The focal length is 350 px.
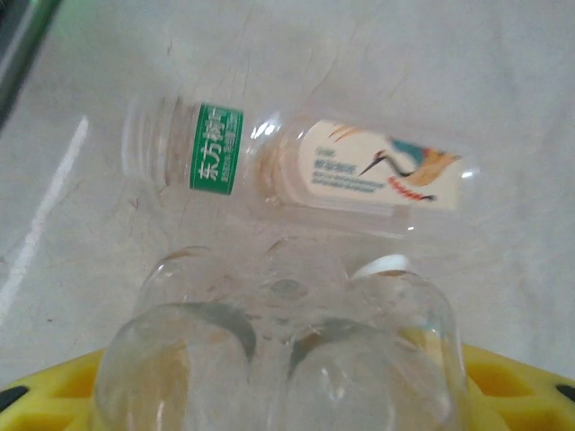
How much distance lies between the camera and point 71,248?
0.579 feet

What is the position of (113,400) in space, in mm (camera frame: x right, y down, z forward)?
(-29, 32, 60)

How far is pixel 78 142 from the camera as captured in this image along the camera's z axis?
7.00 inches

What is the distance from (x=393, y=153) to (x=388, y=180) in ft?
0.040

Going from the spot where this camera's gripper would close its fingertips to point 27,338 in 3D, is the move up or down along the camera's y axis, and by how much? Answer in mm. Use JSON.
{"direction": "down", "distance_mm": 25}

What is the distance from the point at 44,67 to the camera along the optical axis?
0.175 m

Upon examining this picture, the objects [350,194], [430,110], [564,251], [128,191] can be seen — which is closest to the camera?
[350,194]

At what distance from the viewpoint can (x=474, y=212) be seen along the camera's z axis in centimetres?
23.3

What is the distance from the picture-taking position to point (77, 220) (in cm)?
17.7

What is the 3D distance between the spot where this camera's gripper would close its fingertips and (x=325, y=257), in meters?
0.118

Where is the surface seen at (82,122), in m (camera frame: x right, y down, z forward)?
(-0.102, -0.048, 0.178)

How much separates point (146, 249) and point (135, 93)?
0.082 m

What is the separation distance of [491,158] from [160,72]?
0.215 m

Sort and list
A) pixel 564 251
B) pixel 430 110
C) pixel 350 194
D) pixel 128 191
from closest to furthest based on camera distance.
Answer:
pixel 350 194 < pixel 128 191 < pixel 430 110 < pixel 564 251

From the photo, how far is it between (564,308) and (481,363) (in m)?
0.244

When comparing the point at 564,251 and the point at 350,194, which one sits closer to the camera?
the point at 350,194

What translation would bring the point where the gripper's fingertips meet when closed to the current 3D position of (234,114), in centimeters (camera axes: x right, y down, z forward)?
(-2.2, -7.9, 6.0)

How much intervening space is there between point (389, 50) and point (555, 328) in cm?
22.4

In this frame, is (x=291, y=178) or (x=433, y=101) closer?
(x=291, y=178)

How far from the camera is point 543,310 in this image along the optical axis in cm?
24.5

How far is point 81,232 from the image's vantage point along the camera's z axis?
0.583ft

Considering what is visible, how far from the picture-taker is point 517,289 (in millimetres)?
240

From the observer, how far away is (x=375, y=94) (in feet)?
0.710

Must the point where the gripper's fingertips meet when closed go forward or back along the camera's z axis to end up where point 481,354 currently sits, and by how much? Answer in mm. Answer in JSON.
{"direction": "back", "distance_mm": 19}

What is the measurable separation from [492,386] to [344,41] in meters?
0.201

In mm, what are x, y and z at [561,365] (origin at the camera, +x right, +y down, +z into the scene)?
(197, 106, 248)

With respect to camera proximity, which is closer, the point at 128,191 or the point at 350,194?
the point at 350,194
